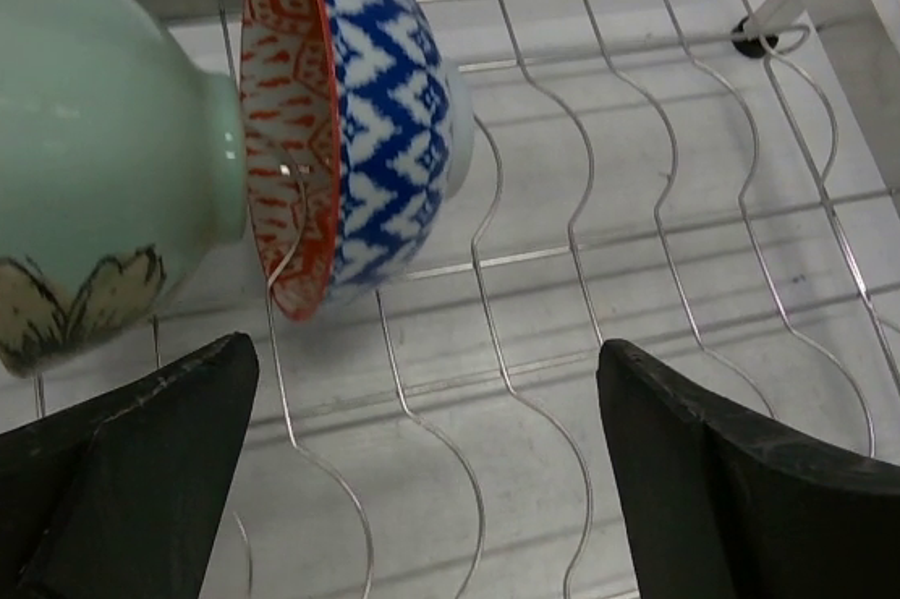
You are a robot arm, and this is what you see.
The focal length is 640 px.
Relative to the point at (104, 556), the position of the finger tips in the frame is higher.
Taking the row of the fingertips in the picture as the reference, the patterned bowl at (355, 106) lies above it.
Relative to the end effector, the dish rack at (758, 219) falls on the right.
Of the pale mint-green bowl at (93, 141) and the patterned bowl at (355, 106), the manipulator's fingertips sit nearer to the patterned bowl.
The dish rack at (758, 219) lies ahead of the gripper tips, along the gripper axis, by 14cm.
